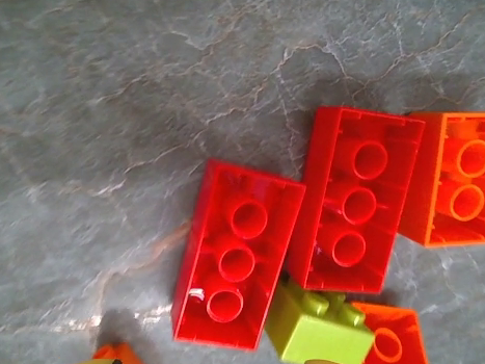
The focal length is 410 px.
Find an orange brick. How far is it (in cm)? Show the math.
Position in the image: (462, 178)
Edges: (455, 245), (471, 113)
Size in pixels = sqrt((471 - 455)**2 + (245 - 113)**2) = 133 px
True size ~ 4.7 cm
Distance = focal length * true size / size in pixels = 410 * 4.7 / 133 = 14.5 cm
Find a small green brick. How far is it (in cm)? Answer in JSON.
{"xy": [319, 324], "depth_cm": 14.1}
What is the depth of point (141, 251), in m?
0.158
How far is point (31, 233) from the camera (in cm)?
15.1
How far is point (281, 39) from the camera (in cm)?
14.4
